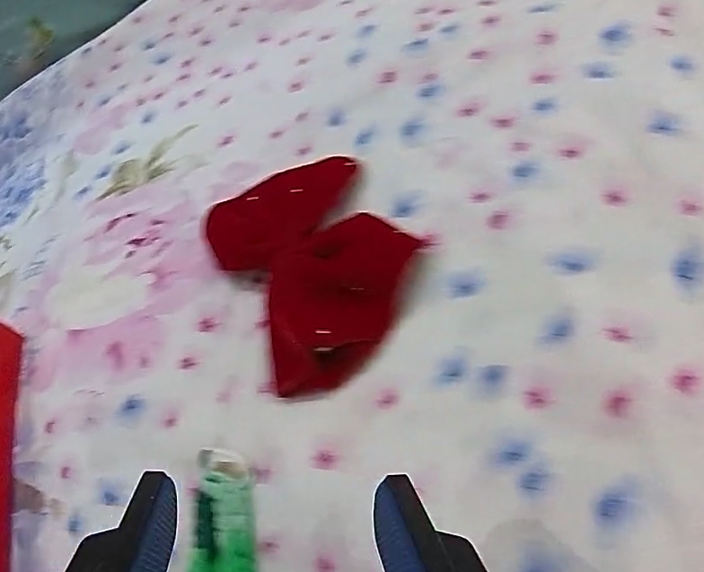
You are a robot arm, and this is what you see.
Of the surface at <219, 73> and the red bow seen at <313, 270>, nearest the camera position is the red bow seen at <313, 270>.
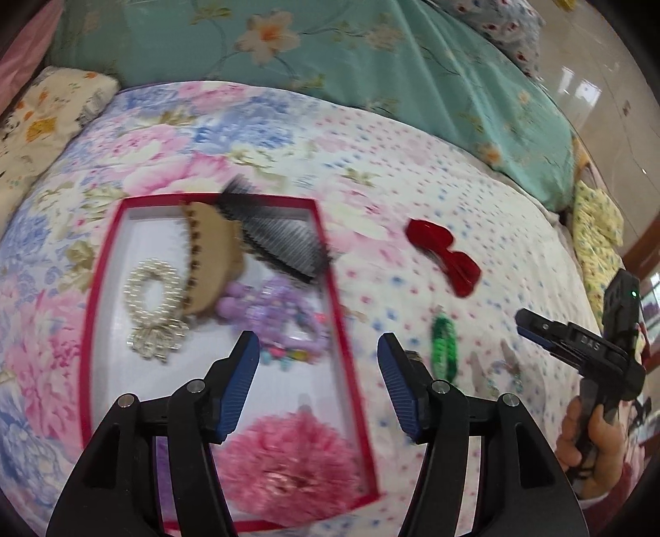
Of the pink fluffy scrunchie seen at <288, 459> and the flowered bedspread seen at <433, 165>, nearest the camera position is the pink fluffy scrunchie.
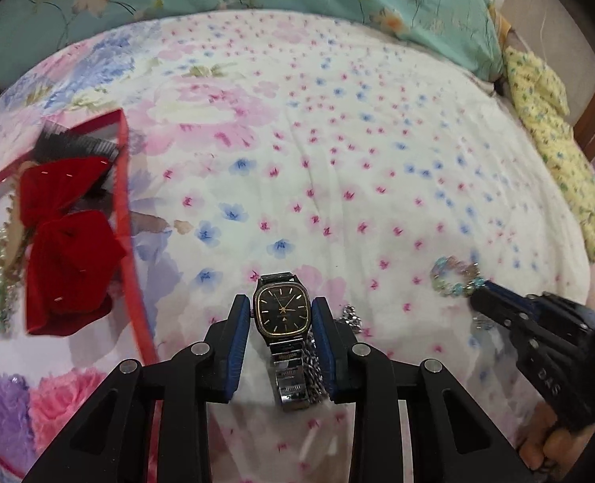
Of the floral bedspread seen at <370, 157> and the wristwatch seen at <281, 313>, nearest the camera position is the wristwatch.
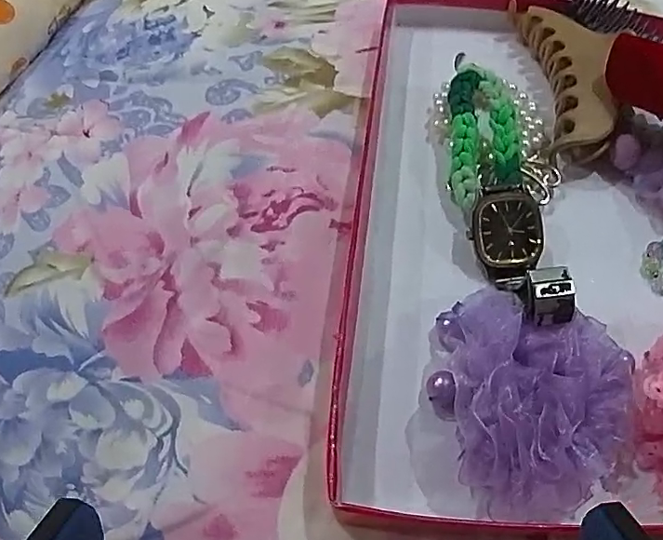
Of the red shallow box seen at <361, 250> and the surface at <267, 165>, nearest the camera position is the red shallow box seen at <361, 250>.
